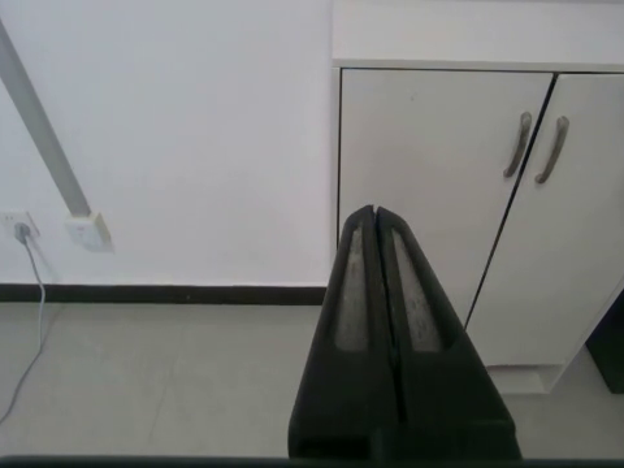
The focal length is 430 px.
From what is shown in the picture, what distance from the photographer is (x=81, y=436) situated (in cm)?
81.1

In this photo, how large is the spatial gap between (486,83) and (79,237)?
2.600 ft

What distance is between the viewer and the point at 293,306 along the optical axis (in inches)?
39.37

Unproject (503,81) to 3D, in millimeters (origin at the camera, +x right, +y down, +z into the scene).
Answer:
(188, -150, 408)

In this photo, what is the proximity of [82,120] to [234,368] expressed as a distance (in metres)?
0.539

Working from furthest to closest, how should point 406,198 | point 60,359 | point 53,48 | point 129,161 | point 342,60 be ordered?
1. point 60,359
2. point 129,161
3. point 53,48
4. point 406,198
5. point 342,60

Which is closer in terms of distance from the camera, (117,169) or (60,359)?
(117,169)

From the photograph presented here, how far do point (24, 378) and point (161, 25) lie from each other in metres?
0.757

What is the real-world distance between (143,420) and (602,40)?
0.930 metres

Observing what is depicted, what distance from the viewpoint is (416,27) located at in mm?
468

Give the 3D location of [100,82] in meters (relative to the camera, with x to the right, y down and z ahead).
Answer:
(-0.324, -0.233, 0.681)

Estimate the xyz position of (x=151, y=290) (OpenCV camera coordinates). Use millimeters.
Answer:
(-360, 128, 987)

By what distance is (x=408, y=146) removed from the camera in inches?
17.96

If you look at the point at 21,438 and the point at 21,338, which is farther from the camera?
the point at 21,338

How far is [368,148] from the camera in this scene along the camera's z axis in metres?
0.457

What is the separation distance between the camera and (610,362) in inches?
31.53

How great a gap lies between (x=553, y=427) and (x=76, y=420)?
0.914 m

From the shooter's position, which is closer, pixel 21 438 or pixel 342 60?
pixel 342 60

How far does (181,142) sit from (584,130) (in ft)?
1.958

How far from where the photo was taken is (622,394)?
82.4cm

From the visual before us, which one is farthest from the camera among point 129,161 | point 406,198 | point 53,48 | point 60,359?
point 60,359

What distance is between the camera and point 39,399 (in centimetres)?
87.1

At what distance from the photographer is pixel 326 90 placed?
0.659m
